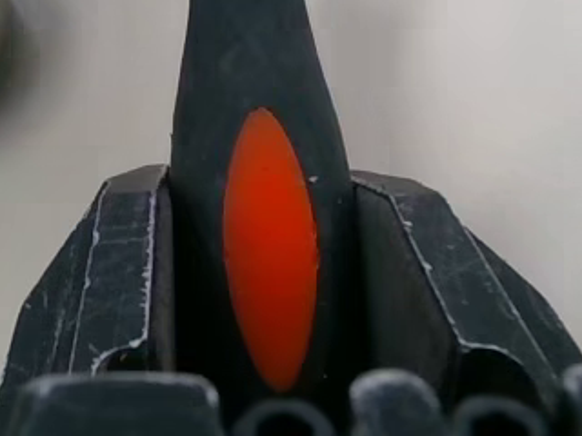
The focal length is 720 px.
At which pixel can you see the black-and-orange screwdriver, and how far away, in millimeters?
(242, 102), 85 millimeters

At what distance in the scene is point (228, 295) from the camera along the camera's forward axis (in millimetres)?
79

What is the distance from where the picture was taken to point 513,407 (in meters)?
0.063

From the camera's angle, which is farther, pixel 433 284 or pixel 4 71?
pixel 4 71

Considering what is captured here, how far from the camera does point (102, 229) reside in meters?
0.073

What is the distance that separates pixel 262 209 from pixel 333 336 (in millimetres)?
16

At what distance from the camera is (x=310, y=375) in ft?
0.256

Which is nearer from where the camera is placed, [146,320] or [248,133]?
[146,320]

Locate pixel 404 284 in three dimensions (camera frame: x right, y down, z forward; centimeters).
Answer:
(1.1, 0.6, 7.2)

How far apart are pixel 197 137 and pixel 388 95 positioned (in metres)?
0.061

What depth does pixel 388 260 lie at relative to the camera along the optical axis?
0.253 ft

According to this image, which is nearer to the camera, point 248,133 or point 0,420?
point 0,420

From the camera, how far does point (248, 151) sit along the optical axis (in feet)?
0.272

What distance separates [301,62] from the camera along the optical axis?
9.0 centimetres

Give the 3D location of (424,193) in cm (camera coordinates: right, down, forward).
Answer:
(1.5, -0.3, 8.3)

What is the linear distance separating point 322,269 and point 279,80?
2.4 centimetres

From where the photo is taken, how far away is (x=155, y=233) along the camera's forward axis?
0.074m
